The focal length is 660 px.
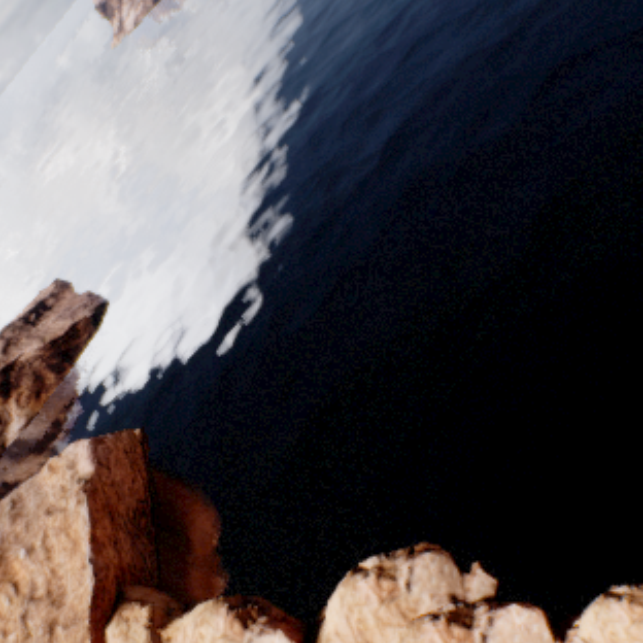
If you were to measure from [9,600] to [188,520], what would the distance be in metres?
14.0

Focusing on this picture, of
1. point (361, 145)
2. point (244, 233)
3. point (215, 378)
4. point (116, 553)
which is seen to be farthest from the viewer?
point (244, 233)

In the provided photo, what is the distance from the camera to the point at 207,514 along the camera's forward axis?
1748 inches

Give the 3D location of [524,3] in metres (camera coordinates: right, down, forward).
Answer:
(15.52, -25.39, 58.04)

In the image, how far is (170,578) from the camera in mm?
42823

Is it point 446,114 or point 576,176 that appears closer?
point 576,176

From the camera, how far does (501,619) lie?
1042 inches

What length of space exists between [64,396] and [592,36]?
193 ft

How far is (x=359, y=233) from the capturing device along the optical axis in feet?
175

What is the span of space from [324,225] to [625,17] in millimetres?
24495

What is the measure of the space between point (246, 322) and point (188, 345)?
7400mm

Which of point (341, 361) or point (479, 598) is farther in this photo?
point (341, 361)

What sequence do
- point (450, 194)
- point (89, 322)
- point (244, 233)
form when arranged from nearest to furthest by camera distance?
1. point (450, 194)
2. point (244, 233)
3. point (89, 322)

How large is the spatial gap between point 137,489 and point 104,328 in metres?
33.9

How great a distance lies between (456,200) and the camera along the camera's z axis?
48.2 m

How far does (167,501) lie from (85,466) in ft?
24.0

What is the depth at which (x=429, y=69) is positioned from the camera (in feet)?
202

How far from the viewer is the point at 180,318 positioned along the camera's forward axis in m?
64.1

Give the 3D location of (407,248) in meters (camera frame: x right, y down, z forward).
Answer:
(5.48, -4.98, 48.37)

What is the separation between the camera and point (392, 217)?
2037 inches

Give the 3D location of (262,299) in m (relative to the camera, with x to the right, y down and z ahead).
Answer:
(-5.49, -1.70, 56.46)

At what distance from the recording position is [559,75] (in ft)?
162
